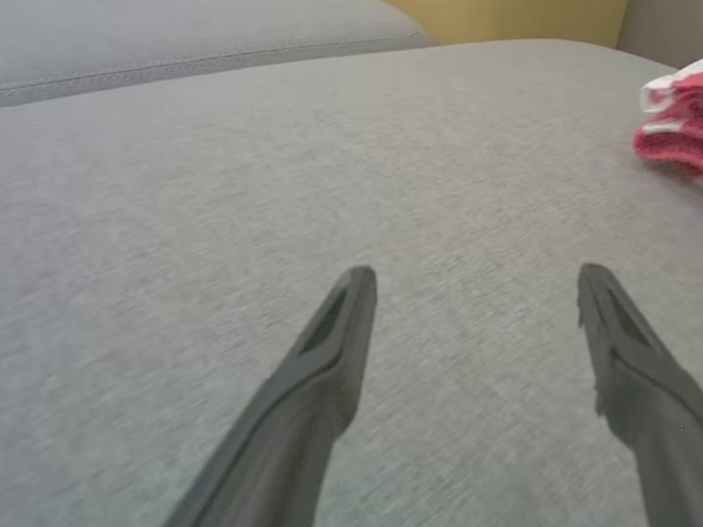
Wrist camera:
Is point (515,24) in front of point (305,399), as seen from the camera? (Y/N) N
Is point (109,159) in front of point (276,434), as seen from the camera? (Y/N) N
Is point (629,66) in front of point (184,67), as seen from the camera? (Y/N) Y
